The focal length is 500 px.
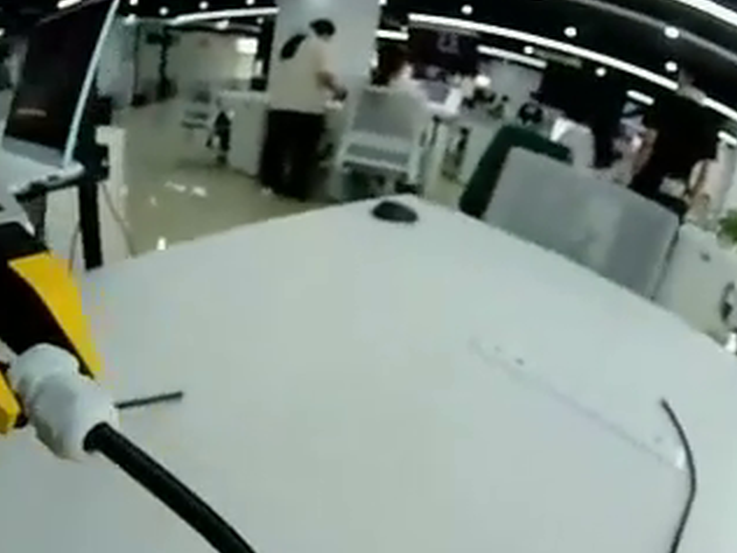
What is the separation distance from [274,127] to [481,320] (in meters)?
3.34

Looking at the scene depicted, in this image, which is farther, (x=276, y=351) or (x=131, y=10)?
(x=131, y=10)

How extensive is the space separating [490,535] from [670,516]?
0.22 meters

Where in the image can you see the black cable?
(199, 512)

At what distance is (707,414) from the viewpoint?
599 millimetres

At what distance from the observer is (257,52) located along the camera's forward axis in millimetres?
5133

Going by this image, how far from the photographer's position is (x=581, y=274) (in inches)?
40.15

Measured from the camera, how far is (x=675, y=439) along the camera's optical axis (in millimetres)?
511

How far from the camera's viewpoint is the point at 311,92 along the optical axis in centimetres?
338.9

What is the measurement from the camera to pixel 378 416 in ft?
1.42

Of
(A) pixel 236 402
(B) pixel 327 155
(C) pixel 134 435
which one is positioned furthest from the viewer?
(B) pixel 327 155

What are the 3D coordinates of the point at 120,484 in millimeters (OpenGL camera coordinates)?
(-178, -143, -298)

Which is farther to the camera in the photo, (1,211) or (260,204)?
(260,204)

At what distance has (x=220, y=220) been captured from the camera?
10.118 ft

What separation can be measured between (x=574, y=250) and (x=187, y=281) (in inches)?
34.13

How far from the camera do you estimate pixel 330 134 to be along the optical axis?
141.32 inches

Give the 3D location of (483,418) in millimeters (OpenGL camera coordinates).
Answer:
(116, -134, -463)

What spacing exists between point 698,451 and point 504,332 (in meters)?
0.31
